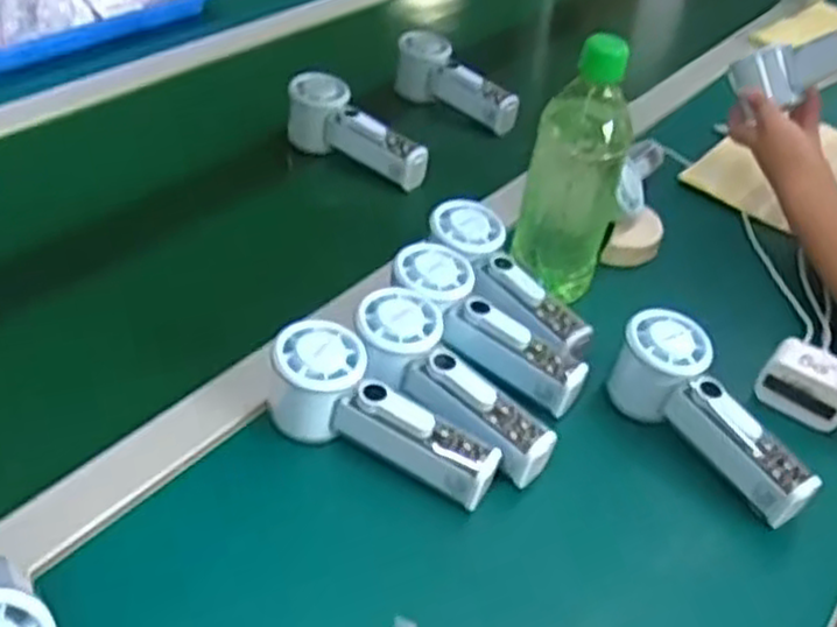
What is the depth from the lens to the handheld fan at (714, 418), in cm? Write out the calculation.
Edge pixels: (623, 338), (819, 489)
Actual size across the view ≈ 16.6 cm
Apparent size = √((819 - 623)² + (489 - 338)²) = 247 px
Focal length ≈ 870 px
Distance = focal length · actual size / apparent size = 870 · 16.6 / 247 = 58.5 cm
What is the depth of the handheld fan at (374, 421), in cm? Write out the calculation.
Edge pixels: (271, 363), (501, 457)
Actual size across the view ≈ 15.4 cm
Apparent size = √((501 - 271)² + (457 - 363)²) = 248 px
Distance = focal length · actual size / apparent size = 870 · 15.4 / 248 = 54.0 cm
